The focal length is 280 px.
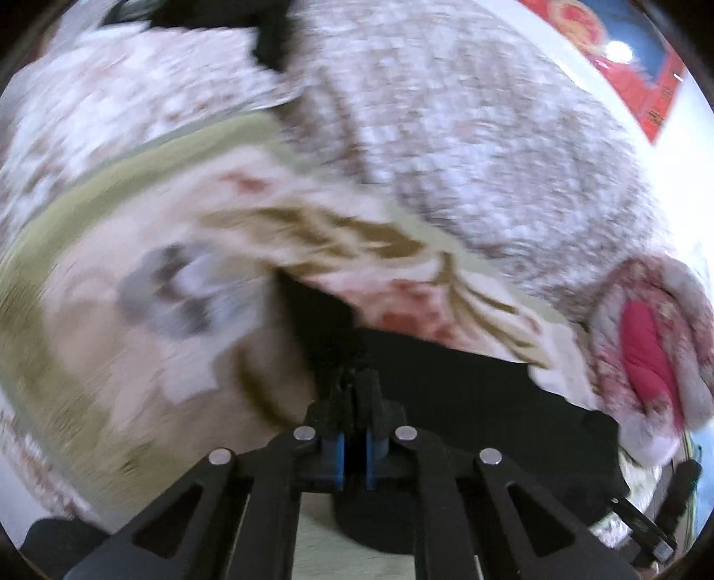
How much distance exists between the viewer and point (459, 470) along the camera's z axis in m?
0.064

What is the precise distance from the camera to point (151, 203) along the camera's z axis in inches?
6.95

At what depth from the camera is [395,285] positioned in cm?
29.8

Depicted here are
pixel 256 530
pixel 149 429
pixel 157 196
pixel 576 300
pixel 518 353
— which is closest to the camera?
pixel 256 530

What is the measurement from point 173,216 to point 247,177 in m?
0.107

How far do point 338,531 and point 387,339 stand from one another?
0.160 meters

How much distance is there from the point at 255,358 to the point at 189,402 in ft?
0.179

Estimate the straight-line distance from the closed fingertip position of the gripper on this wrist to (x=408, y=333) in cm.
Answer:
12.9

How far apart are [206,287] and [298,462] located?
5.38 inches

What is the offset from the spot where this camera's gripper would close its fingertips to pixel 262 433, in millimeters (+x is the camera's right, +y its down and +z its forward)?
(-54, 43, 16)

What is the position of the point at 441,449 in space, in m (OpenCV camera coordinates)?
(0.026, 0.042, 0.070)

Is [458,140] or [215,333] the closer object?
[215,333]

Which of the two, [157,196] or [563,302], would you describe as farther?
[563,302]

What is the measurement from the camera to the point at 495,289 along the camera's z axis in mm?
386

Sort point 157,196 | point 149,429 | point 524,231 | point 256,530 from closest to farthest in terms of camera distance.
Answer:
1. point 256,530
2. point 149,429
3. point 157,196
4. point 524,231

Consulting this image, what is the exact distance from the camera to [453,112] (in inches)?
12.96

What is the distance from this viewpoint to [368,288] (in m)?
0.281

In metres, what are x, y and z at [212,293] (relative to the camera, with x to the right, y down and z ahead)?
(-0.092, -0.008, 0.163)

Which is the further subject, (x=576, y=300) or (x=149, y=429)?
(x=576, y=300)

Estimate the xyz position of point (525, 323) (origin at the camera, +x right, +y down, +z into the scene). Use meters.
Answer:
(0.275, 0.029, 0.372)

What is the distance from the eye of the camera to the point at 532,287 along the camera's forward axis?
0.499 m

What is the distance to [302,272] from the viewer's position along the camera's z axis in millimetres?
232

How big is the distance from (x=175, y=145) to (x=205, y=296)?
0.548ft

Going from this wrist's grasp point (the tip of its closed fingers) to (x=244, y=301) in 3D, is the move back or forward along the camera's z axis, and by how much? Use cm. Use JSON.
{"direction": "forward", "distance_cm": 4.5}

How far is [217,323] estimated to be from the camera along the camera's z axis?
0.502 feet

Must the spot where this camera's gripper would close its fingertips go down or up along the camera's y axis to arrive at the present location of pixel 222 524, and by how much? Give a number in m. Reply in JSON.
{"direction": "down", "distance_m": 0.020}

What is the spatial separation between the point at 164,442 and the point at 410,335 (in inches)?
8.30
